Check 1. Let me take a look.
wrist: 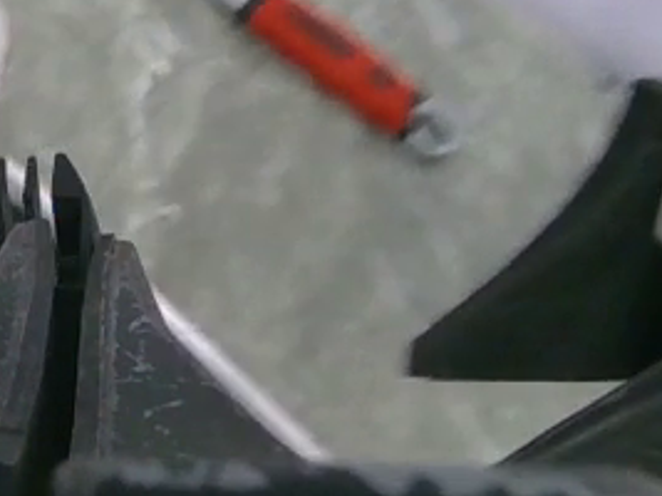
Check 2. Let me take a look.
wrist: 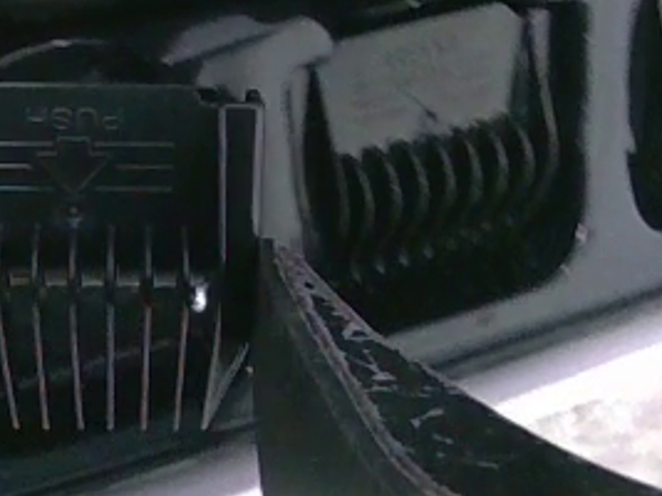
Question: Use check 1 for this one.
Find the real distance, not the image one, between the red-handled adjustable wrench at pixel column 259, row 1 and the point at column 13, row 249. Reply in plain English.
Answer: I get 42.2cm.

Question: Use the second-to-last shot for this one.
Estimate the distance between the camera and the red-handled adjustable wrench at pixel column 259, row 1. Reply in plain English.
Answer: I'd estimate 53.1cm.

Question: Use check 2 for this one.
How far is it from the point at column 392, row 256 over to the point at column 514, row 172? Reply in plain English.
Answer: It comes to 2.5cm.

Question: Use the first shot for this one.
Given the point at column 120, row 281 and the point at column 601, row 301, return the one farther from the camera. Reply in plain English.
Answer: The point at column 601, row 301 lies farther out.

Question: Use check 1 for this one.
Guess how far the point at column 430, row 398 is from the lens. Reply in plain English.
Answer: The point at column 430, row 398 sits about 51.4cm away.

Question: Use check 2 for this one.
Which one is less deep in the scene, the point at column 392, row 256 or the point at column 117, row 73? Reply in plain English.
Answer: The point at column 117, row 73 is nearer the lens.

